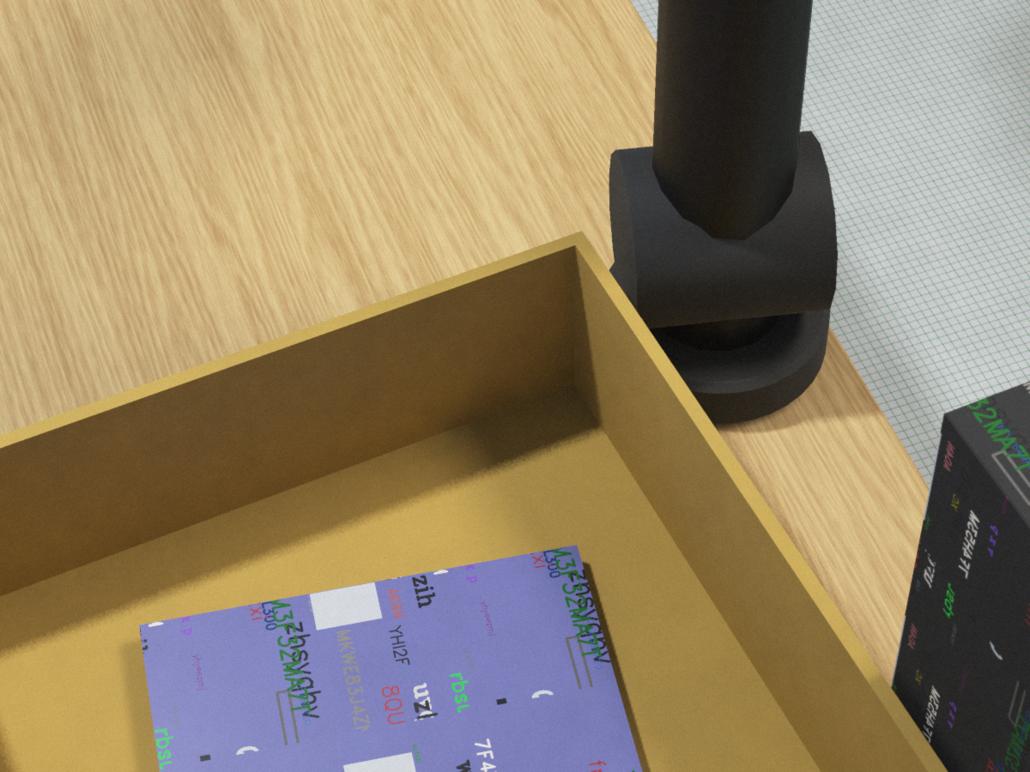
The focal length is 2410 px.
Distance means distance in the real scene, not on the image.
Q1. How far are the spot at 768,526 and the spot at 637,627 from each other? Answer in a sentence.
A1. The spot at 768,526 and the spot at 637,627 are 0.13 m apart.

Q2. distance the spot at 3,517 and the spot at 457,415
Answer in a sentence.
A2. The Euclidean distance from the spot at 3,517 to the spot at 457,415 measures 0.26 m.

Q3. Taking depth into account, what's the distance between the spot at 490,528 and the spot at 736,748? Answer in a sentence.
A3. The vector from the spot at 490,528 to the spot at 736,748 has a length of 0.19 m.

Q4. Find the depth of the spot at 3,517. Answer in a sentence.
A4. Looking through the camera, the spot at 3,517 is about 1.26 m away.

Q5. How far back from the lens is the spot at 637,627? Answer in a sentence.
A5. From the lens, the spot at 637,627 is about 1.29 m away.

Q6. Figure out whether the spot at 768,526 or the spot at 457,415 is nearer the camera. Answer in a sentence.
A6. Of the spot at 768,526 and the spot at 457,415, the one nearer the lens is the spot at 768,526.

